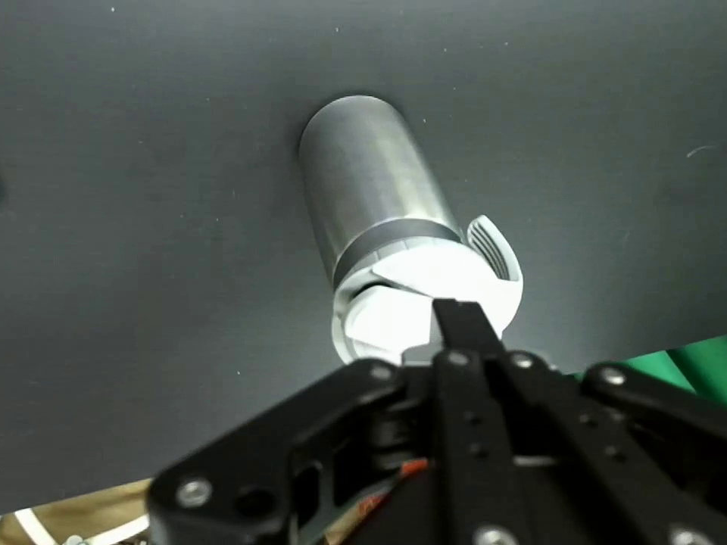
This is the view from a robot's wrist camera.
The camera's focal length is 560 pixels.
Query: Say the depth of the point at (444, 181). Answer in centimetres. No need to be exact. Return JSON.
Result: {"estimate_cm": 50}
Query: Say the depth of the point at (117, 264). Answer in centimetres. No need to be exact. Return JSON.
Result: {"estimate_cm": 50}
Query: Say the depth of the point at (616, 350). Answer in centimetres. No need to be exact. Return JSON.
Result: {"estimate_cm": 66}
Query: Say the depth of the point at (244, 366). Answer in centimetres. No need to be exact. Return JSON.
Result: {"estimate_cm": 59}
Query: Say the depth of the point at (168, 148). Answer in centimetres. No need to be exact. Return JSON.
Result: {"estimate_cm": 45}
